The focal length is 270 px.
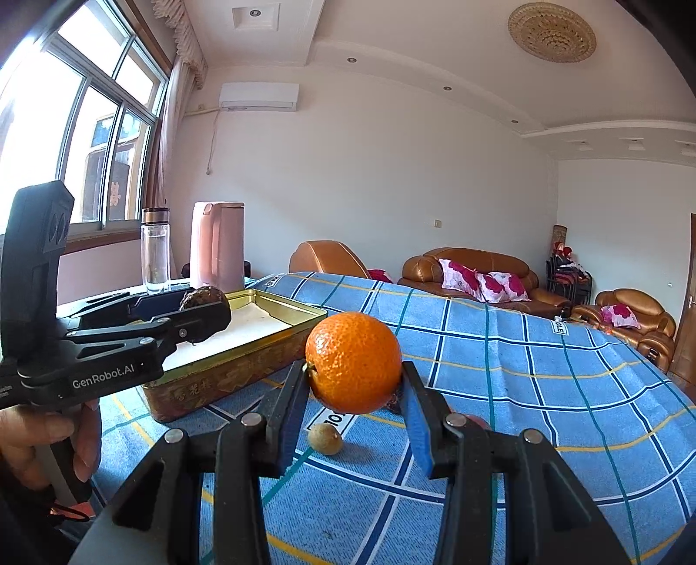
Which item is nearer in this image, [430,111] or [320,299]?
[320,299]

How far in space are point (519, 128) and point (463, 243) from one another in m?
2.100

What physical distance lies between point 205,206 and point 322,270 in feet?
3.302

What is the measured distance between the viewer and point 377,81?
87.82 inches

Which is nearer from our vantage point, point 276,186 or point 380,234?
point 276,186

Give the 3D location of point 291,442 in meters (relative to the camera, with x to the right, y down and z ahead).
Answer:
(-0.020, 0.048, 0.078)

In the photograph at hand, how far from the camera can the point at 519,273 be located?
9.551 feet

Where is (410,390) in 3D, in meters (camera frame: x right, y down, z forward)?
(0.023, 0.034, 0.095)

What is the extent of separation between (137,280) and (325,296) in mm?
1808

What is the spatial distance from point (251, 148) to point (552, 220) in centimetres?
442.5

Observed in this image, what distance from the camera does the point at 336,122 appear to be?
2.305 m

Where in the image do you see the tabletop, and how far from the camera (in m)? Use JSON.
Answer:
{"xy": [544, 391], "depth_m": 0.276}

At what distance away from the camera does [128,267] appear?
1.380 m

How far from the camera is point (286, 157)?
2.308 meters

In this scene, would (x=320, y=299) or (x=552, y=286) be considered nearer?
(x=320, y=299)

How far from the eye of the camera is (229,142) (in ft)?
6.900

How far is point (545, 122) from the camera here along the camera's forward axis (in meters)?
2.303

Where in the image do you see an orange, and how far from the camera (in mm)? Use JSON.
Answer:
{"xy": [353, 362], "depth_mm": 99}

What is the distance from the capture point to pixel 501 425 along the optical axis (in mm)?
224
